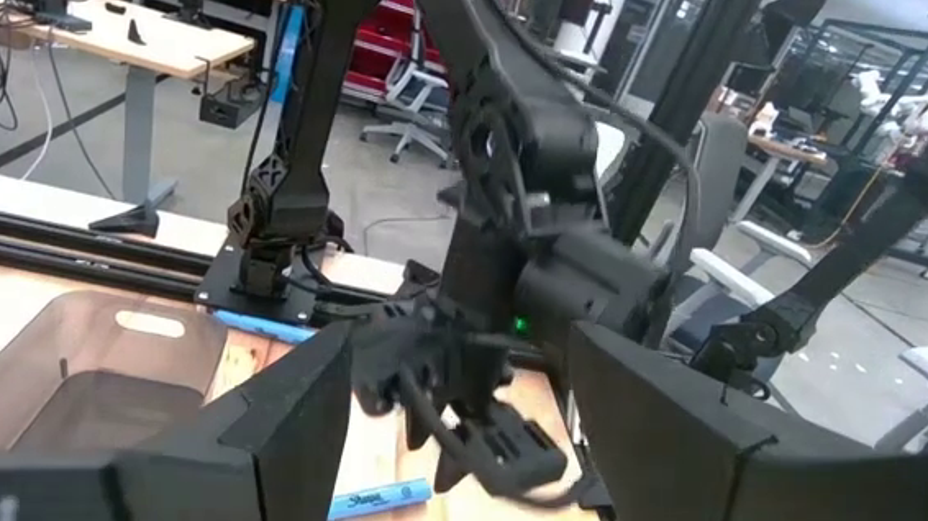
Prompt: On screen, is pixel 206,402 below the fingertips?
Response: yes

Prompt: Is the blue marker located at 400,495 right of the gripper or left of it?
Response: left

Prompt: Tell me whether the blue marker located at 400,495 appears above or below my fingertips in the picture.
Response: below

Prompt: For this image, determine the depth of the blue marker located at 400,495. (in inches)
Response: 17.2

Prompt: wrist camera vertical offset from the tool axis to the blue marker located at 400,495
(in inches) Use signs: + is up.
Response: -11.0

